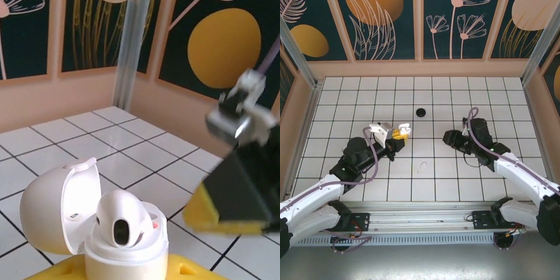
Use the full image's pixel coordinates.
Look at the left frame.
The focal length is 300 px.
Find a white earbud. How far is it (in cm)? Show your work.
Location: (120, 219)
Edges: (102, 197), (139, 239)
Apparent span = sqrt((139 - 102)^2 + (239 - 197)^2) = 56 px
Actual span ≈ 1.3 cm
Depth = focal length * actual span / apparent span = 300 * 1.3 / 56 = 7.0 cm
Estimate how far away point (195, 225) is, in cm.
25.0
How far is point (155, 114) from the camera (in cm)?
87.8
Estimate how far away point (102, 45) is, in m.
0.787
